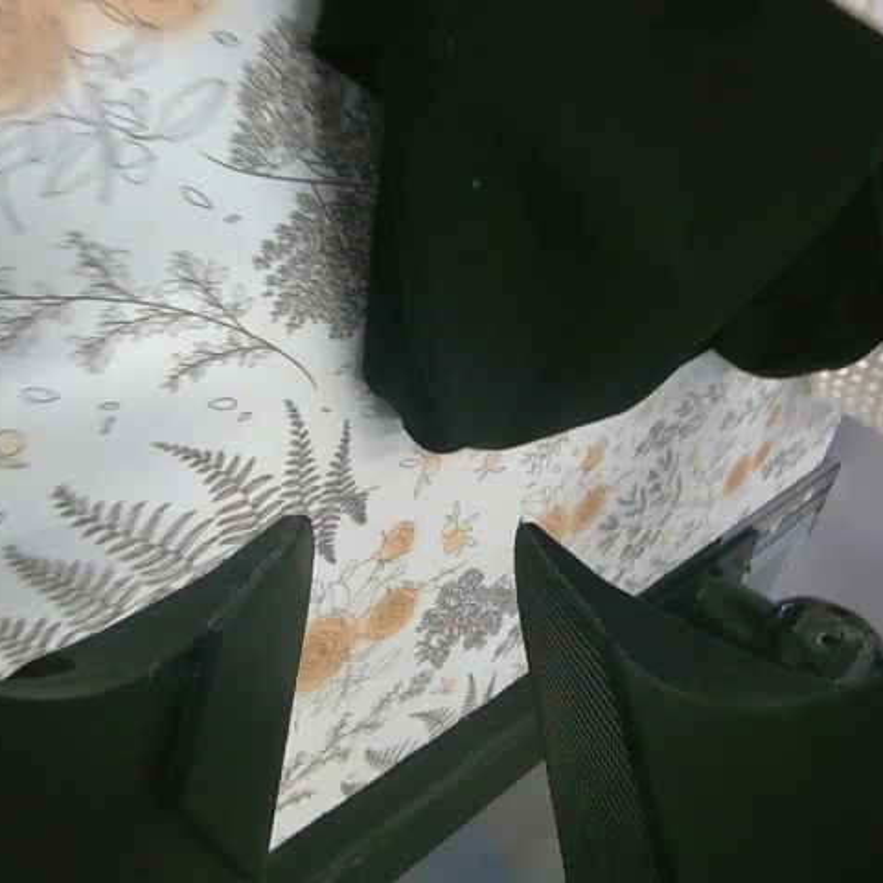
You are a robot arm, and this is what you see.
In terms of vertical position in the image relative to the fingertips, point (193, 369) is further up.
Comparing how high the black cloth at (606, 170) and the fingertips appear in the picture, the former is higher.
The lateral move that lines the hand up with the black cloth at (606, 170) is 5.1 centimetres to the right.
